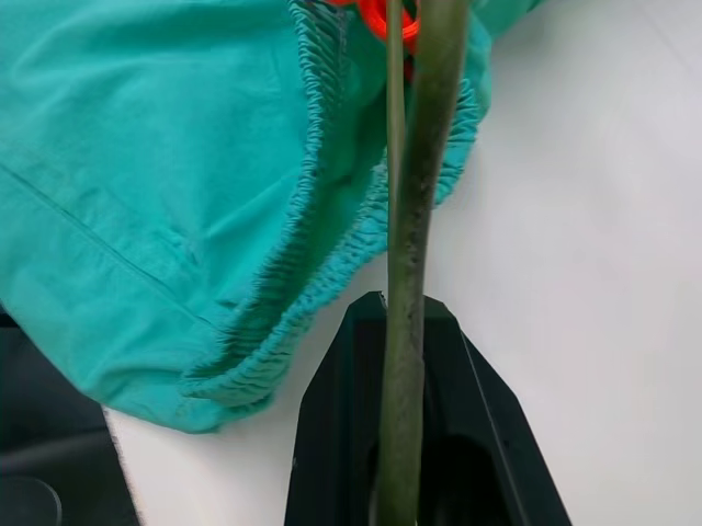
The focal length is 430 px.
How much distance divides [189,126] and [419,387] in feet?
0.438

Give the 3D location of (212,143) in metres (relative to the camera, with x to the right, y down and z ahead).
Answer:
(-0.048, -0.043, 0.155)

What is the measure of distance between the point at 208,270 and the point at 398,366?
4.03 inches

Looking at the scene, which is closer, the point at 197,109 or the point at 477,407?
the point at 477,407

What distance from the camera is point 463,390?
0.063 meters

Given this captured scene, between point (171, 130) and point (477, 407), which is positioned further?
point (171, 130)

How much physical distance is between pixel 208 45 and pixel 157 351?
4.48 inches

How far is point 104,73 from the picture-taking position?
16.0 centimetres

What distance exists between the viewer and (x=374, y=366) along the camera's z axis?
65mm

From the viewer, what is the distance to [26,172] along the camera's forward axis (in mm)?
155

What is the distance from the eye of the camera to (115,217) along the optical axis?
0.510 ft

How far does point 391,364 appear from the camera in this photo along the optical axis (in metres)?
0.063

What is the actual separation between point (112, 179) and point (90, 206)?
1.3cm

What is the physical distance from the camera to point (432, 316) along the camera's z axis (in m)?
0.072

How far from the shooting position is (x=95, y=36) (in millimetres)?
161

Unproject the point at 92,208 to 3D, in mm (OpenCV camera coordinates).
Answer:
(-93, -20, 156)

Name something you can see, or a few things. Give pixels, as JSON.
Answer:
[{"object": "wire", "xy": [408, 219]}]
